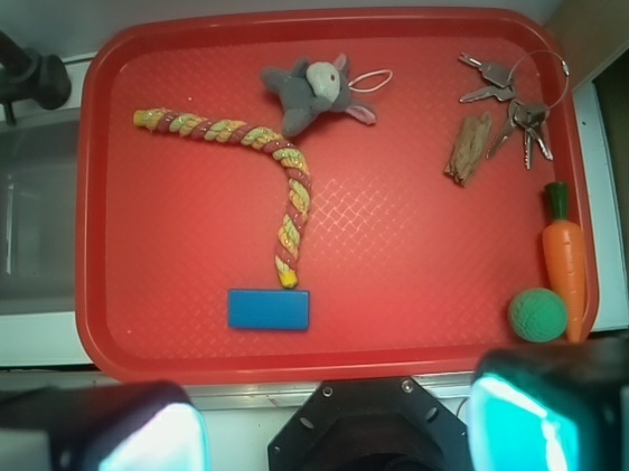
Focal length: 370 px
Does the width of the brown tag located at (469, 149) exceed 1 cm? Yes.
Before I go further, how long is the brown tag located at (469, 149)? 6.1 cm.
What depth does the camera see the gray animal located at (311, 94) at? 28.6 cm.
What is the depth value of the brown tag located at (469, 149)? 28.9 cm.
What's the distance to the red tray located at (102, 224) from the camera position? 29.7 cm.
